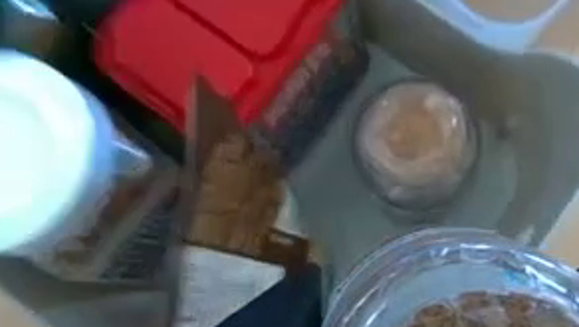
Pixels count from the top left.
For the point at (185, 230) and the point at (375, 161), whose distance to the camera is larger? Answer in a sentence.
Given the point at (185, 230) and the point at (375, 161), the farther one from the lens is the point at (375, 161).

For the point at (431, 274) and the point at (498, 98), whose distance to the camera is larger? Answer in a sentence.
Given the point at (431, 274) and the point at (498, 98), the farther one from the lens is the point at (498, 98).

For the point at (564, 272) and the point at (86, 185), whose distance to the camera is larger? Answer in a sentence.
Given the point at (564, 272) and the point at (86, 185), the farther one from the lens is the point at (86, 185).

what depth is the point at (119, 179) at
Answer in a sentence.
The point at (119, 179) appears at a camera distance of 16.0 centimeters.

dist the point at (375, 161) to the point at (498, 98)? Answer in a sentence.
The point at (375, 161) and the point at (498, 98) sit about 5.1 centimeters from each other.

